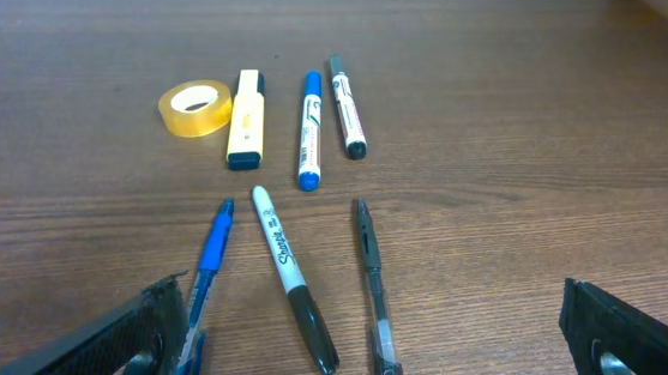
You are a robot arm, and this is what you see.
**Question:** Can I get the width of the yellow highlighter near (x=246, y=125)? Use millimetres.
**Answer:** ~25 mm

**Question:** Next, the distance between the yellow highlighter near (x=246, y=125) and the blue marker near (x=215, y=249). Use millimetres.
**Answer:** ~109 mm

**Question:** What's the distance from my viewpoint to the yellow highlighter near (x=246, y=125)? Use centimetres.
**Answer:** ~31.0 cm

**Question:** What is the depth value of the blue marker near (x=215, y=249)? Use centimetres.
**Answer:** ~24.0 cm

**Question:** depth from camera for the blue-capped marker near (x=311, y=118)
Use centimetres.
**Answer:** ~32.4 cm

